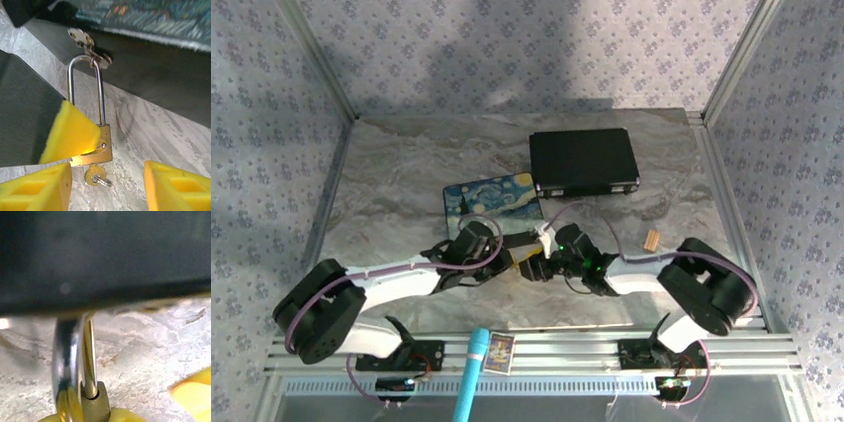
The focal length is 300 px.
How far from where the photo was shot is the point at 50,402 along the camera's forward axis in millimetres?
128

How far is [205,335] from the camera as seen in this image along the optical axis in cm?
22.1

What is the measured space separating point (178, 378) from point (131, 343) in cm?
6.3

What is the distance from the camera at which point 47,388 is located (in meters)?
0.125

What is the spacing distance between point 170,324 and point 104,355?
0.187 ft

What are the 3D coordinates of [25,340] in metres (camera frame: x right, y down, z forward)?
(-0.031, 0.009, 0.112)

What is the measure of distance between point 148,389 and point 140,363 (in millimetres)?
22

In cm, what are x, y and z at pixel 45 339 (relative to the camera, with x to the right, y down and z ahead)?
(-2.5, 0.9, 11.9)

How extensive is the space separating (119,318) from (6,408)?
0.228ft

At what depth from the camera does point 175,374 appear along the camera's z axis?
0.202 metres

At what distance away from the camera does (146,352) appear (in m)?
0.173

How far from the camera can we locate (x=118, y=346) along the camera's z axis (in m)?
0.154

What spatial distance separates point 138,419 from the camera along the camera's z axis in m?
0.085

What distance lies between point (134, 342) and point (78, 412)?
94mm

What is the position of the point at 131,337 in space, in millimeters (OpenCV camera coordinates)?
(14, 11, 160)

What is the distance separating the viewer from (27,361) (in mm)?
115

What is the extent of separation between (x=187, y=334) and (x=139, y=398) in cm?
5.6

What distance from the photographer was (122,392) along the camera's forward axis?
163mm
